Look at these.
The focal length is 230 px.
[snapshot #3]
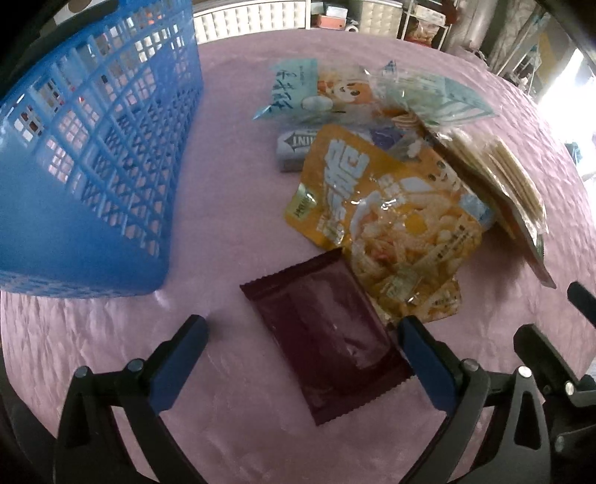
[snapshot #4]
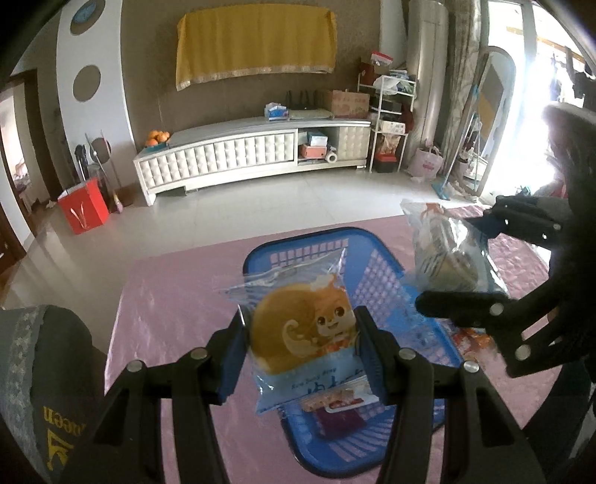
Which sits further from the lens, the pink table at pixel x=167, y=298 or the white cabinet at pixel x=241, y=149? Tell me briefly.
The white cabinet, by depth.
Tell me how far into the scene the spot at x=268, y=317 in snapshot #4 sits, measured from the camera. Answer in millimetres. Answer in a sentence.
It's 95 millimeters away.
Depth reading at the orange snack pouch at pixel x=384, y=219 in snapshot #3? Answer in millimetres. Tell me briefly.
Looks like 93 millimeters.
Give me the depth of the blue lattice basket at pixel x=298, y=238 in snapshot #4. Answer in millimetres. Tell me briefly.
Maybe 284 millimeters.
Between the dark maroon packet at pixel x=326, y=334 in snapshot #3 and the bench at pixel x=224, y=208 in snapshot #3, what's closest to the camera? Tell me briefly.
Going with the dark maroon packet.
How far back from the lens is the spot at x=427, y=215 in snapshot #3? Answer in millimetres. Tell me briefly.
Depth: 83 millimeters.
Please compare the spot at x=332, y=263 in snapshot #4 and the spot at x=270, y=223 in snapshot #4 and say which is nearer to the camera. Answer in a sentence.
I'd say the spot at x=332, y=263 in snapshot #4.
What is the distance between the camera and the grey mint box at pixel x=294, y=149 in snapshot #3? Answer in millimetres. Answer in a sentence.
Its depth is about 122 millimeters.
